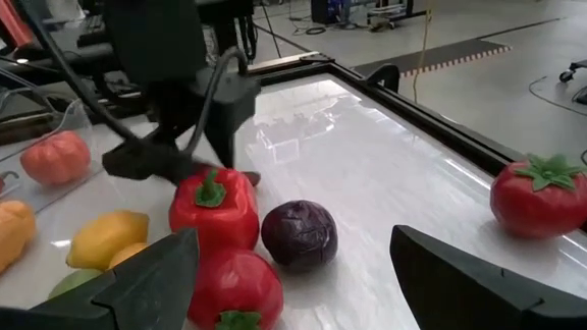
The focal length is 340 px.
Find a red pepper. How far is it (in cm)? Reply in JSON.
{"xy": [214, 203], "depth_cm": 26.9}
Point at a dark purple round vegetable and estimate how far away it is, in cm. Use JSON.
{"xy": [298, 228], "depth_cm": 26.2}
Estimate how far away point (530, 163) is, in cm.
26.9
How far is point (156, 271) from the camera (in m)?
0.075
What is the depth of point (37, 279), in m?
0.317
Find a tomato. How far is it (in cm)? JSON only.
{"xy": [538, 197], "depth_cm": 25.1}
